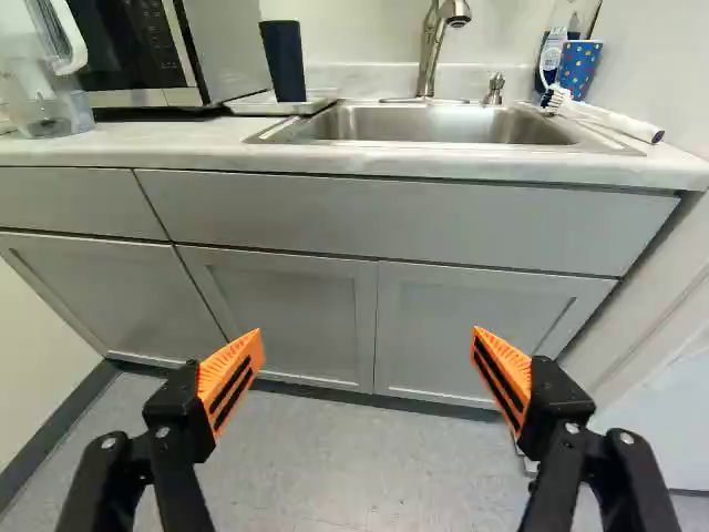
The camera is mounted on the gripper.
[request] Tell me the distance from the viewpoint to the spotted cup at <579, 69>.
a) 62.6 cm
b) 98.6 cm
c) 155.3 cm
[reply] a
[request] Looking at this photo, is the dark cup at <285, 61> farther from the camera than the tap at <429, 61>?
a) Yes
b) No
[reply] b
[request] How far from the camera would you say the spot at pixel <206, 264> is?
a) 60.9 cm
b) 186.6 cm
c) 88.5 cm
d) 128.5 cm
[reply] a
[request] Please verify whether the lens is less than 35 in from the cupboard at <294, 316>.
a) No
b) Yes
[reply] b
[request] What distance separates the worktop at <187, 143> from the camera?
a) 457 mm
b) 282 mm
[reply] a
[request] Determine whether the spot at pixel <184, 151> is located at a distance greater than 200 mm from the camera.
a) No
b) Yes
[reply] b
